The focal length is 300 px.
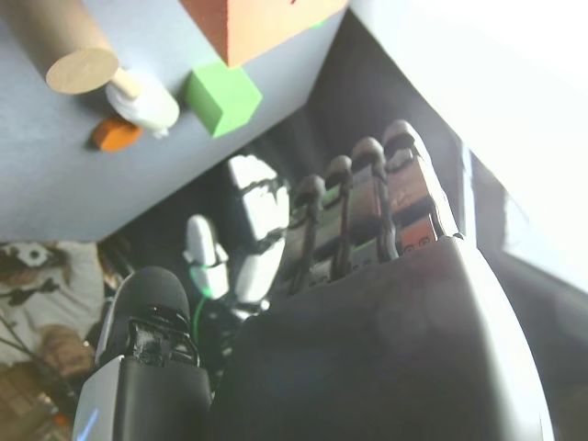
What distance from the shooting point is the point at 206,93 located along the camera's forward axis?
386mm
